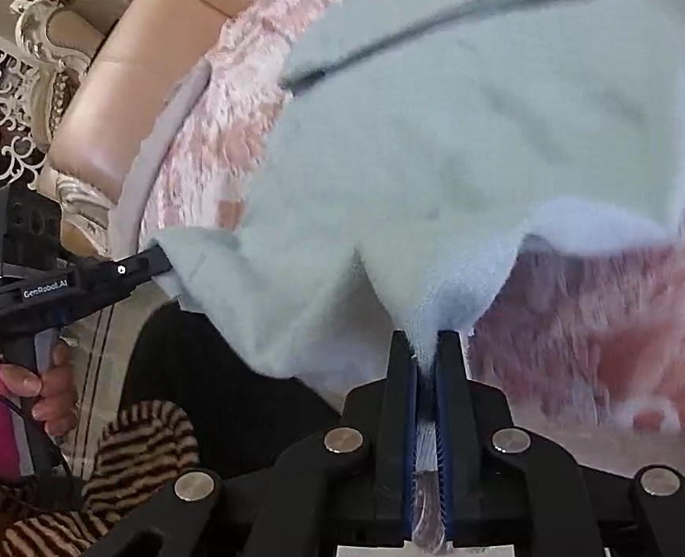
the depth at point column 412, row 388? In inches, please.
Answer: 3.5
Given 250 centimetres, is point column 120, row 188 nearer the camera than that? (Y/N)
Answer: Y
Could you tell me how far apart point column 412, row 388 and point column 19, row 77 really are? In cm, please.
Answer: 336.7
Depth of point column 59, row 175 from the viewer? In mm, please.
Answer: 1006
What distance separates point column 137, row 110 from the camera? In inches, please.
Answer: 38.7
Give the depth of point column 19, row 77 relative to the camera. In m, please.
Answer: 2.390
